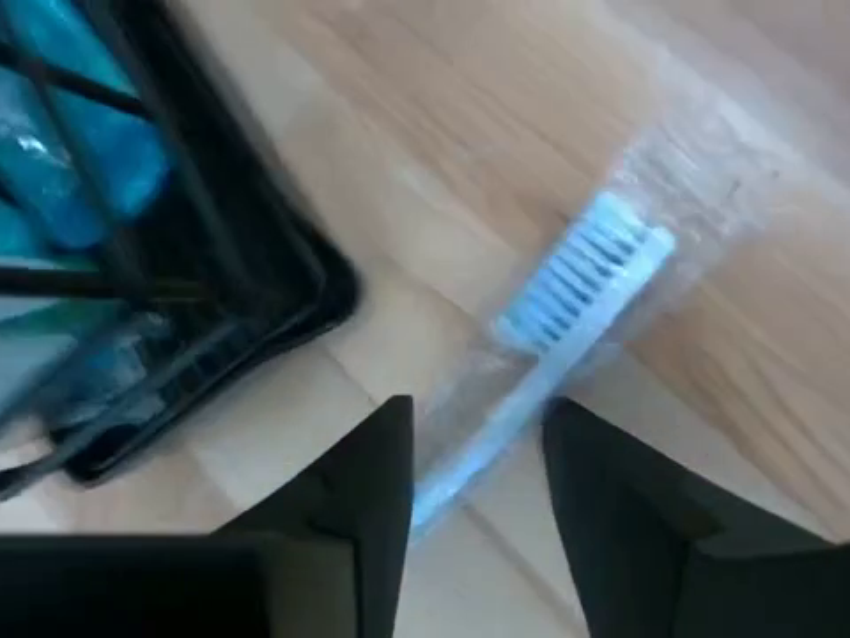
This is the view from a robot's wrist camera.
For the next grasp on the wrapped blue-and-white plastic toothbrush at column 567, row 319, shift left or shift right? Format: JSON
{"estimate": "right"}
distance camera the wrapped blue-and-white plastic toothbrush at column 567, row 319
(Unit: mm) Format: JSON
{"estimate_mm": 106}
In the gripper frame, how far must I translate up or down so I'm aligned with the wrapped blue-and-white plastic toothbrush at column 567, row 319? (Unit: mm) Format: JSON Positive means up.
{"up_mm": 19}
